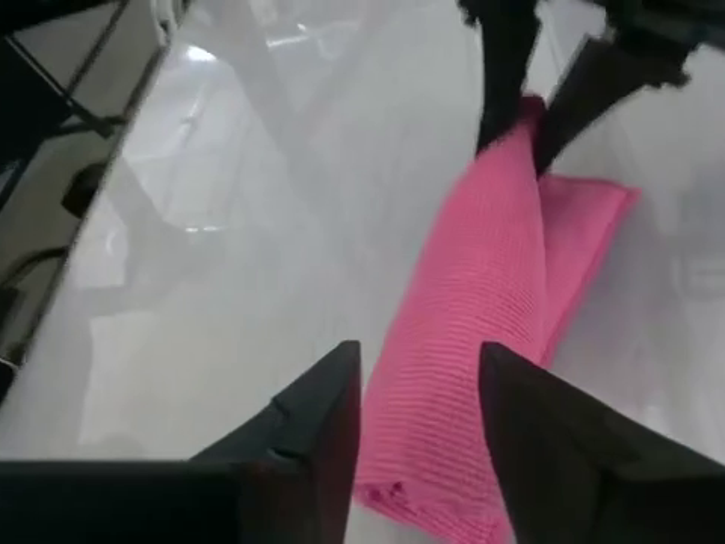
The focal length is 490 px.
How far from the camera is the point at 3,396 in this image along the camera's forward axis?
0.791ft

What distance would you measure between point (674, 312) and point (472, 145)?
0.391 feet

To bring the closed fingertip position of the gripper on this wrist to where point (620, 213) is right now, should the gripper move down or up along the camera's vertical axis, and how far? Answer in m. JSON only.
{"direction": "up", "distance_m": 0.043}

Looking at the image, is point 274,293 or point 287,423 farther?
point 274,293

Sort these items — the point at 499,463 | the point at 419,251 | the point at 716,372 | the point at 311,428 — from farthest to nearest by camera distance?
the point at 419,251
the point at 716,372
the point at 499,463
the point at 311,428

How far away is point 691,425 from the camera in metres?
0.152

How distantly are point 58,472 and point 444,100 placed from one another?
26.2cm

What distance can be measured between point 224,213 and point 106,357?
93 millimetres

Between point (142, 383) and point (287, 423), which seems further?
point (142, 383)

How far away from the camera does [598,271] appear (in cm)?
18.9

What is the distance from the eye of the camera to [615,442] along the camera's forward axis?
0.062 meters

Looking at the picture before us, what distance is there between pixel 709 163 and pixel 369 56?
200 millimetres

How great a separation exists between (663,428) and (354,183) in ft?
0.559

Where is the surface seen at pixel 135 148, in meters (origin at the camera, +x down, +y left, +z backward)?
(-0.082, 0.152, -0.328)

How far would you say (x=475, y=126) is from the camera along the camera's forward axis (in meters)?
0.247

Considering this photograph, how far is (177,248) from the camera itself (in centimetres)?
26.4

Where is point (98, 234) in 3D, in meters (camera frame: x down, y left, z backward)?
(-0.022, 0.156, -0.291)

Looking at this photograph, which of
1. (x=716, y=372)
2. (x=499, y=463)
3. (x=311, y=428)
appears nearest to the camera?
(x=311, y=428)

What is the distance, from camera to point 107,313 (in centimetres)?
25.5

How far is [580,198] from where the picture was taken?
20.0 cm

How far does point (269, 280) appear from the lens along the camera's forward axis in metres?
0.234

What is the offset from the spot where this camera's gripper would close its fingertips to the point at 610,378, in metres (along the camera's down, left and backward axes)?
(0.018, -0.073, -0.058)

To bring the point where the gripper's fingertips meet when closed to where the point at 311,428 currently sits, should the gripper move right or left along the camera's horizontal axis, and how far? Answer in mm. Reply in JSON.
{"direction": "left", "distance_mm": 21}

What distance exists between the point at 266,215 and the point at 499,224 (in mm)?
130

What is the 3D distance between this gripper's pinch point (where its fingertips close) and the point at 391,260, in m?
0.112

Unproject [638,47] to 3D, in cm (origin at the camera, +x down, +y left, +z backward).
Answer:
(-7.4, -9.1, -15.7)

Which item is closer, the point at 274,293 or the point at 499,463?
the point at 499,463
